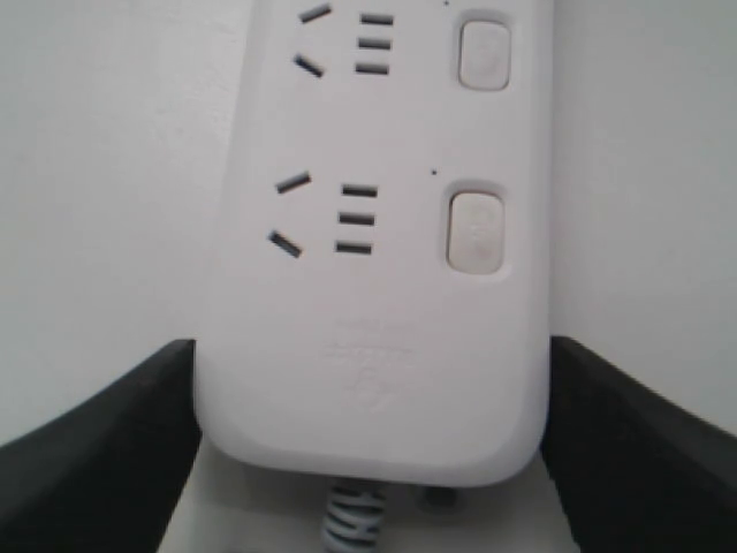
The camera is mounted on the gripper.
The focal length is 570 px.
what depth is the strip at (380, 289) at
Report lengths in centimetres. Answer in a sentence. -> The estimated depth of the strip at (380, 289) from the camera is 11.3 cm.
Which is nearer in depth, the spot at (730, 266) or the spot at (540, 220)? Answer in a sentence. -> In the depth comparison of the spot at (730, 266) and the spot at (540, 220), the closer one is the spot at (540, 220).
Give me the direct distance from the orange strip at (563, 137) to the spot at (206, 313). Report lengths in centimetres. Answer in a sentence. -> I can't tell, because I don't see any orange strip.
